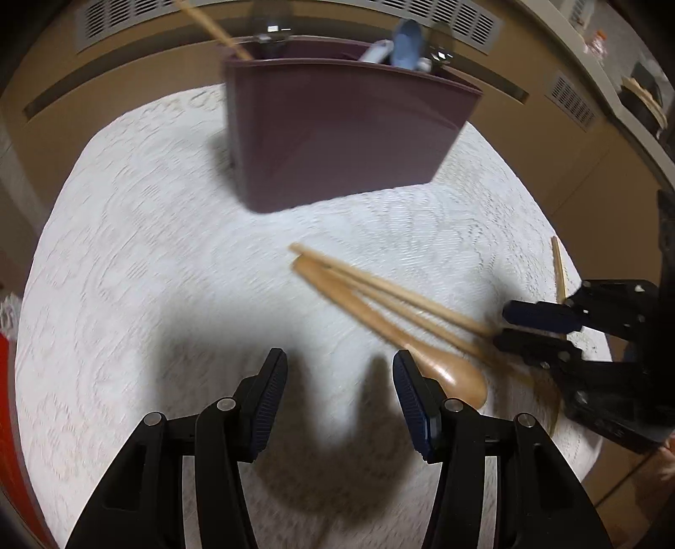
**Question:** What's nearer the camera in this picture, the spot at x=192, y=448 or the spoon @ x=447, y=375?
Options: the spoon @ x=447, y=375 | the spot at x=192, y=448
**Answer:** the spot at x=192, y=448

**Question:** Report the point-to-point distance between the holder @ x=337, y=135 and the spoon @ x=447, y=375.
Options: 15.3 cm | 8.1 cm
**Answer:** 15.3 cm

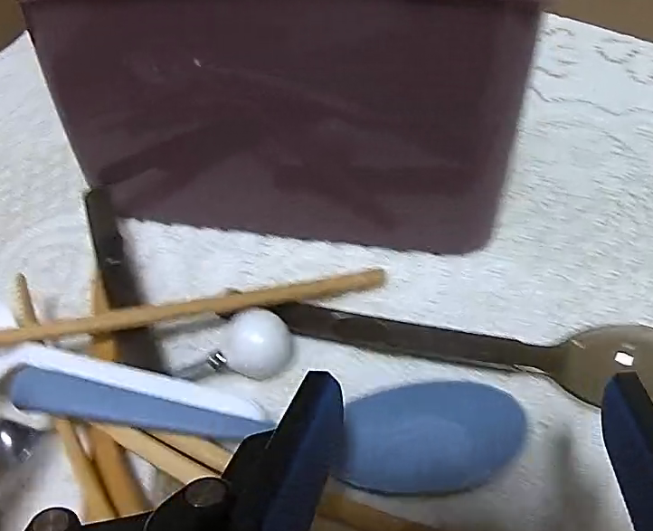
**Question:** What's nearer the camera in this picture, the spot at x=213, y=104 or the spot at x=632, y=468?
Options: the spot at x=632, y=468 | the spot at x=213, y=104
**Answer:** the spot at x=632, y=468

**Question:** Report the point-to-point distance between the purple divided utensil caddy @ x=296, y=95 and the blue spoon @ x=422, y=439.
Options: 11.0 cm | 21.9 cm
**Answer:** 11.0 cm

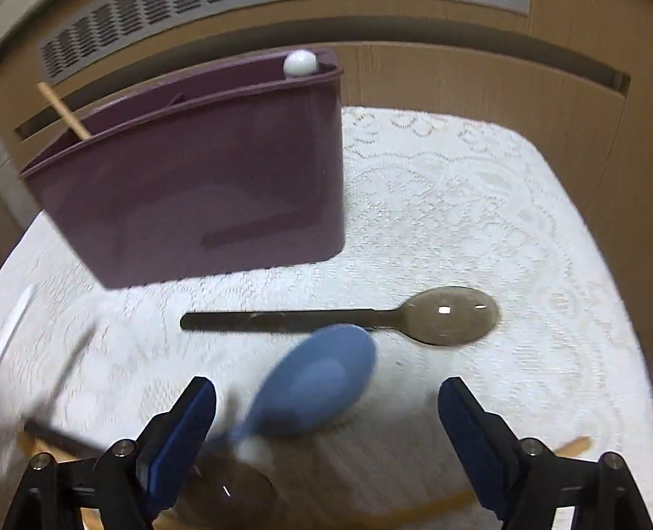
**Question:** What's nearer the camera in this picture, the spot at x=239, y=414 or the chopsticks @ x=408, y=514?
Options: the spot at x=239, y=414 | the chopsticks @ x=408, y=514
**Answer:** the chopsticks @ x=408, y=514

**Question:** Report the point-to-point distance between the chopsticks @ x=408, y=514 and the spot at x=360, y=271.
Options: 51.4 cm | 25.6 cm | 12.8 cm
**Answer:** 12.8 cm

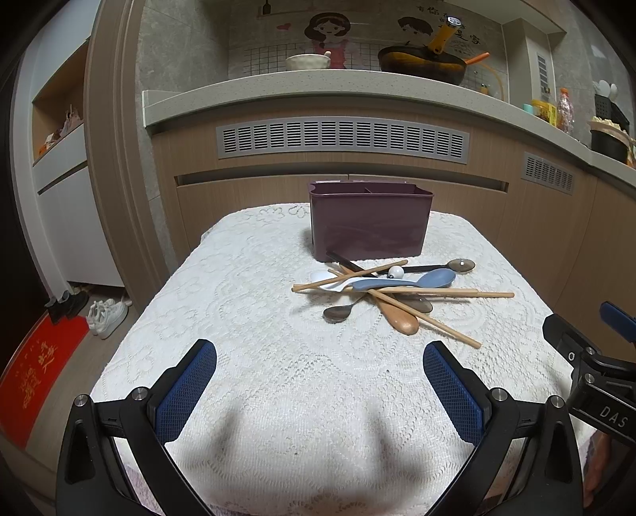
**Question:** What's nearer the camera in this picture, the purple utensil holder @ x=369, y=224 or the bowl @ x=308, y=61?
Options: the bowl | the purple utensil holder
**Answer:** the purple utensil holder

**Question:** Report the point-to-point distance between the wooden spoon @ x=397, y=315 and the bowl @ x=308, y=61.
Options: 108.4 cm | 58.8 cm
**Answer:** 58.8 cm

